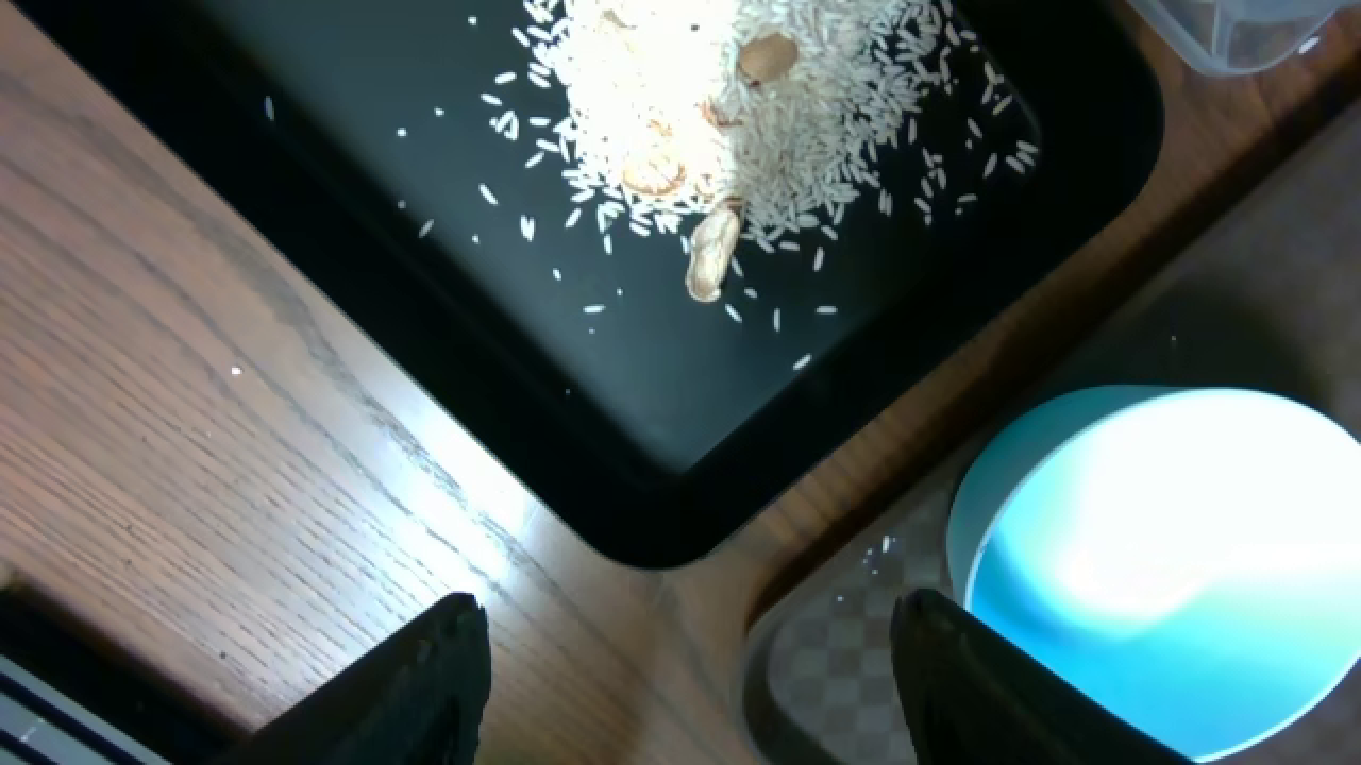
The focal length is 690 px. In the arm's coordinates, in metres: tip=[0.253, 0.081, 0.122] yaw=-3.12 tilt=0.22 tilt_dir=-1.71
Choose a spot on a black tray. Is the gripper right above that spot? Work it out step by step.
Black tray: at (653, 421)
Where the gripper would land: (669, 390)
Gap right in the picture ~ -0.004 m
Gap up in the picture ~ -0.011 m
Picture right, in the arm's axes = (cos(yaw), sin(yaw)) = (cos(-3.12), sin(-3.12)) = (-1.000, -0.022)
Picture up, in the arm's axes = (-sin(yaw), cos(yaw)) = (0.022, -1.000)
Move = gap right * picture right + gap up * picture up = -0.004 * (-1.000, -0.022) + (-0.011) * (0.022, -1.000) = (0.004, 0.011) m
Target = tip + move = (0.253, 0.081) + (0.004, 0.011) = (0.257, 0.092) m
Length of the move = sqrt(0.004**2 + 0.011**2) = 0.012 m
Lined up (within 0.02 m)? 0.012 < 0.02, so yes
